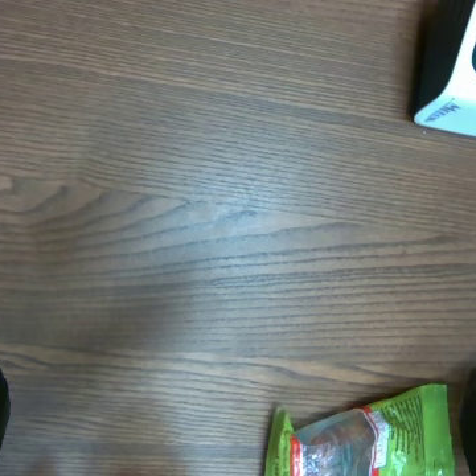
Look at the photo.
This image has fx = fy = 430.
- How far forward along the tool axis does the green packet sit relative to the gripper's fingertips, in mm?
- Estimated 172 mm.
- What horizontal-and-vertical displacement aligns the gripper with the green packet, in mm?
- Needs 127 mm to the right and 228 mm down to point at the green packet.
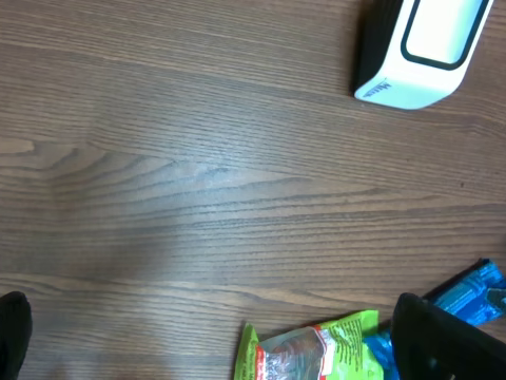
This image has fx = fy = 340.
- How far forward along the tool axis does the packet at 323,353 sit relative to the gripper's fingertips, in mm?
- Estimated 178 mm.
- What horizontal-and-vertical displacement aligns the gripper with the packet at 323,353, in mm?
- Needs 123 mm to the right and 240 mm down to point at the packet at 323,353.
